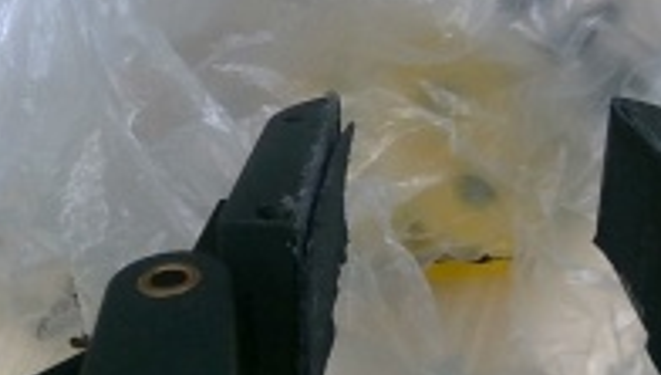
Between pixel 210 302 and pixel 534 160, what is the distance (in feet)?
0.39

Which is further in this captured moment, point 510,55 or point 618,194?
point 510,55

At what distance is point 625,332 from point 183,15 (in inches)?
5.15

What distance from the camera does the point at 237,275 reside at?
0.07m

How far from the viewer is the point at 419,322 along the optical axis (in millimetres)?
181

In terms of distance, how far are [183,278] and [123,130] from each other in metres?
0.09

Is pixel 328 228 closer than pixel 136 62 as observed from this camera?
Yes

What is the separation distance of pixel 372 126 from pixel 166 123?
0.05 metres

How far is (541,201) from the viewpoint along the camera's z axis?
0.18 metres

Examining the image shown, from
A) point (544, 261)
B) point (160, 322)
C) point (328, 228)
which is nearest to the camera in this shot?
point (160, 322)

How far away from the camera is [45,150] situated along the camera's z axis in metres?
0.16

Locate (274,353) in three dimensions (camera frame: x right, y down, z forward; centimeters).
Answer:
(-0.5, 1.7, 7.8)

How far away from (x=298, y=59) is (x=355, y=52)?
1.4 centimetres

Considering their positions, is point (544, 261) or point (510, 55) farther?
point (544, 261)

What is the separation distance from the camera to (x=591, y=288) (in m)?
0.18

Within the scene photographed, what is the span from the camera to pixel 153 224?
0.15m

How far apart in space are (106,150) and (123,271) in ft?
0.29

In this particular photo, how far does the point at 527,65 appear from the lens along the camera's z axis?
16.1 cm

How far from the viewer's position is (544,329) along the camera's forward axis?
181 mm

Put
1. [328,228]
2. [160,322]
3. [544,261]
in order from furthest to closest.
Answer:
1. [544,261]
2. [328,228]
3. [160,322]

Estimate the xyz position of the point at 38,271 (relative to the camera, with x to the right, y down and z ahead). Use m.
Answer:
(-0.063, 0.018, 0.170)

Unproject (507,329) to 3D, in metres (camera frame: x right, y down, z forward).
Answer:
(0.044, 0.035, 0.181)

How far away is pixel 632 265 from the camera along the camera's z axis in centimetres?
9.2
